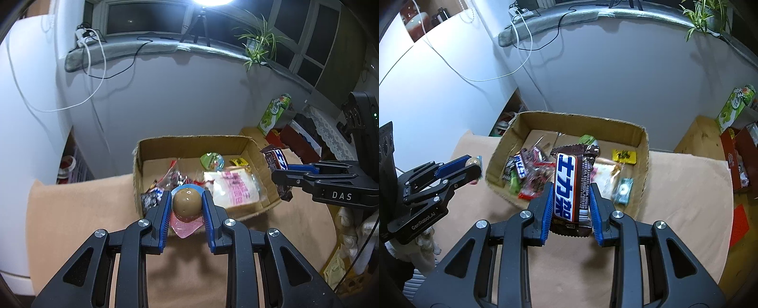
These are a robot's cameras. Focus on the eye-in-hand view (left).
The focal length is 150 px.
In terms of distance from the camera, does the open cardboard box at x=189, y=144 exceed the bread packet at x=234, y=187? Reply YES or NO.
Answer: YES.
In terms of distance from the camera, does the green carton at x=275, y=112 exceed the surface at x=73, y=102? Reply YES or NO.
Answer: YES.
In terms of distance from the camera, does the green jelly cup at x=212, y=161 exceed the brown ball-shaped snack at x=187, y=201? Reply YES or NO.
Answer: YES.
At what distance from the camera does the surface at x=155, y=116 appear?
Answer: About 64.4 centimeters.
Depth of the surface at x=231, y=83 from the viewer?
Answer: About 60.8 centimeters.
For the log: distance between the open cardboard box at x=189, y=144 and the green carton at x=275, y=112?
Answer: About 76.6 centimeters.
